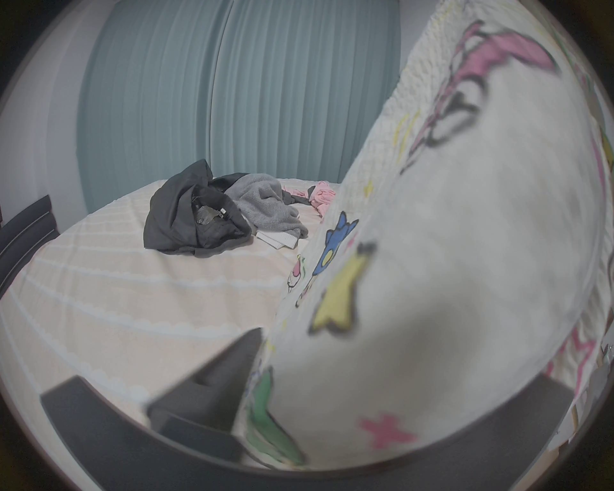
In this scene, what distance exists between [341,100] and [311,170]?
0.714m

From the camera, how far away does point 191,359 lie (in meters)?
0.113

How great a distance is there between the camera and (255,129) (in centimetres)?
115.6

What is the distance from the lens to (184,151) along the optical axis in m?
1.082

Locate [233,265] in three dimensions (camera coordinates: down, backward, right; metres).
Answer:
(0.032, -0.241, -0.110)

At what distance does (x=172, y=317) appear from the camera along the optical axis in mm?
145

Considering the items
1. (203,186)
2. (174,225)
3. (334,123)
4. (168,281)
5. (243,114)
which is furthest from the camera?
(334,123)

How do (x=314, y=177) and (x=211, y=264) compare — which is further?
(x=314, y=177)

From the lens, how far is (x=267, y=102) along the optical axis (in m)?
1.056

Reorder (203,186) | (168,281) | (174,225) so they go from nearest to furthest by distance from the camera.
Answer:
(168,281), (174,225), (203,186)

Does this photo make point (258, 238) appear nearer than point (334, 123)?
Yes

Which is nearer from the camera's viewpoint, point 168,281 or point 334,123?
point 168,281

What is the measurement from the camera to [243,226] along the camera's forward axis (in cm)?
30.1

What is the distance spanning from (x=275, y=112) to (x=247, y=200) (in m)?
1.271

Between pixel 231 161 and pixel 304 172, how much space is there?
25.30 inches

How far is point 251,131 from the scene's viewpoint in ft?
3.774

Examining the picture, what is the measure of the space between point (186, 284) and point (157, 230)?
0.455ft

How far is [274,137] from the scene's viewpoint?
1.223 m

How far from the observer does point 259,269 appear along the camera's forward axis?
0.240 meters

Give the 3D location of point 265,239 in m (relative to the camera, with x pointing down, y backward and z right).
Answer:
(-0.010, -0.301, -0.074)

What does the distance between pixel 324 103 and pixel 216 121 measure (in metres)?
0.918

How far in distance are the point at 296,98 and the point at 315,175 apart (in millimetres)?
700

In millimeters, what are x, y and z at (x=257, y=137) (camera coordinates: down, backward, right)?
(-883, -1190, -397)
